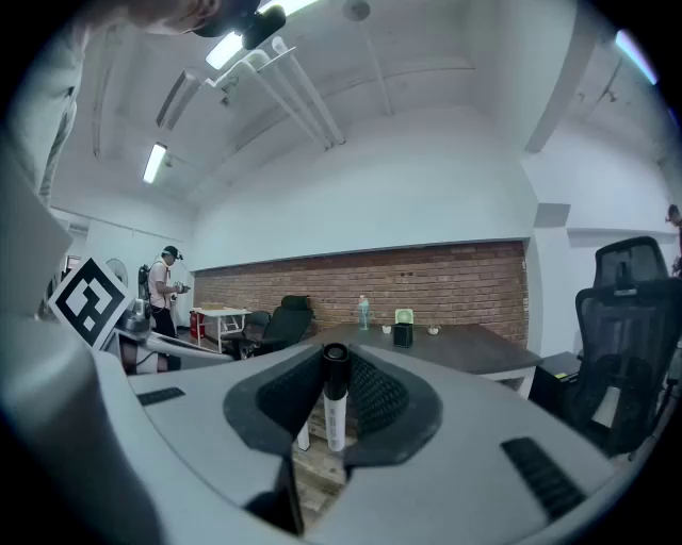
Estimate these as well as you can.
From the camera, pixel [301, 304] is more distant than the marker at [336, 410] by 1.50 m.
From the camera, pixel [223, 186] is more distant than pixel [233, 223] by 0.47 m.
From the camera, pixel [420, 312] is more distant than pixel [449, 327] by 0.19 m.
From the camera, pixel [306, 154] is more distant than pixel [473, 221] by 0.88 m.
From the marker at [336, 410] to pixel [473, 221] it is 1.52 m.
Pixel [223, 186] and pixel [420, 312] sit about 4.31 m from each other.
